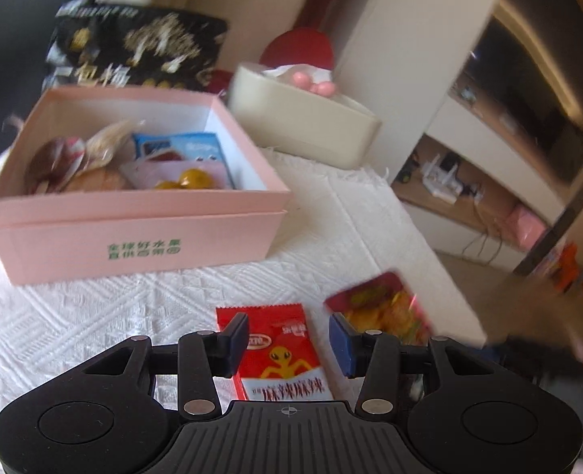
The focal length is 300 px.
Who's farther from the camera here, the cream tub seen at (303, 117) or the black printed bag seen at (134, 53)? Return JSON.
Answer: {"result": "cream tub"}
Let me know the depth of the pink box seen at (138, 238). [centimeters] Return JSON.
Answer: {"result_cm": 16.6}
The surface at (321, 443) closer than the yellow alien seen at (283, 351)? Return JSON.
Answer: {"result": true}
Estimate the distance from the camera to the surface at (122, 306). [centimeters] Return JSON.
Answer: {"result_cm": 16.5}
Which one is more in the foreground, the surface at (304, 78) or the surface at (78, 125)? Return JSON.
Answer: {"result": "surface at (78, 125)"}
